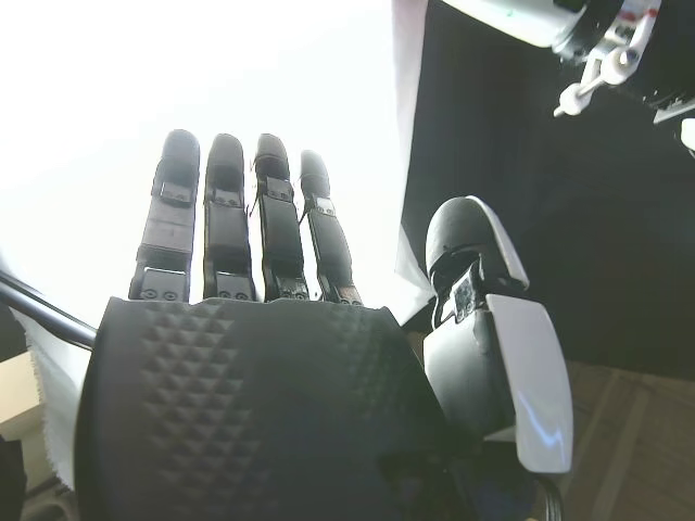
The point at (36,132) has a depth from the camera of 0.30 meters.
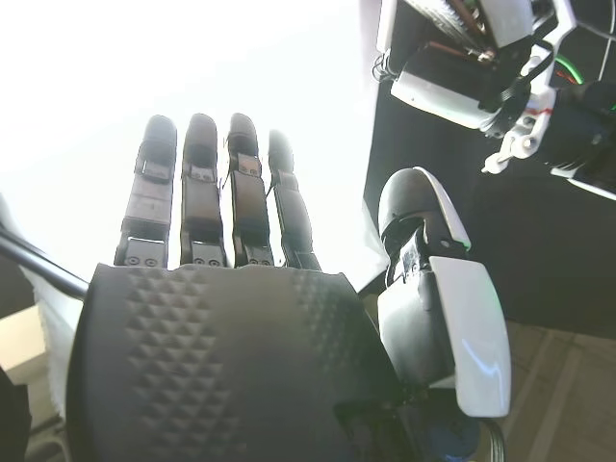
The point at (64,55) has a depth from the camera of 0.29 meters.
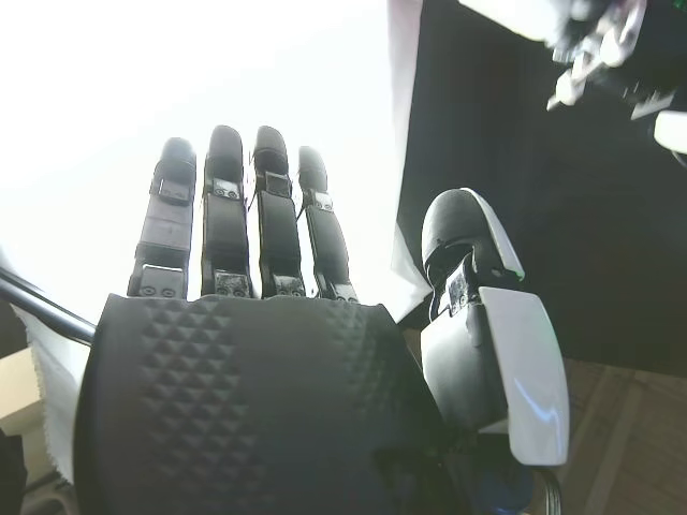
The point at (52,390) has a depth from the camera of 0.45 meters.
